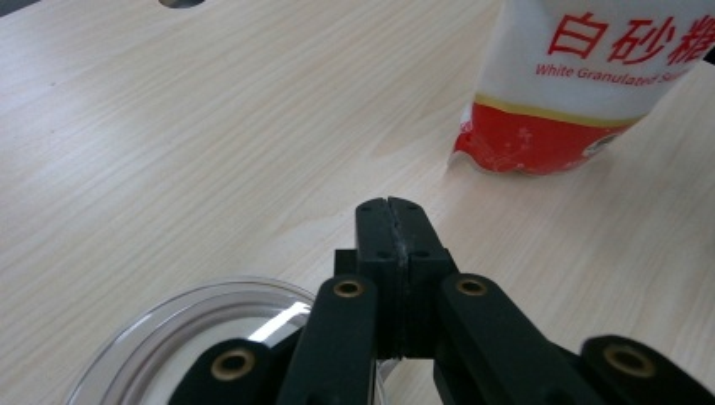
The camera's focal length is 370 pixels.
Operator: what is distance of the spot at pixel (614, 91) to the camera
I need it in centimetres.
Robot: about 17.3 centimetres
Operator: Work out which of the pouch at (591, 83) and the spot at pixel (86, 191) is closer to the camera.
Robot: the pouch at (591, 83)
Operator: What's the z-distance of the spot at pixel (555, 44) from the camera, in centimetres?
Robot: about 16.0 centimetres
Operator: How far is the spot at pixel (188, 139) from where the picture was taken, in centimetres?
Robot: about 25.1 centimetres
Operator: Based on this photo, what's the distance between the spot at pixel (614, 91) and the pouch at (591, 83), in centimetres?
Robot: about 1.3 centimetres
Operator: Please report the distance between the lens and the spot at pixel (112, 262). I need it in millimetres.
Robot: about 207 millimetres
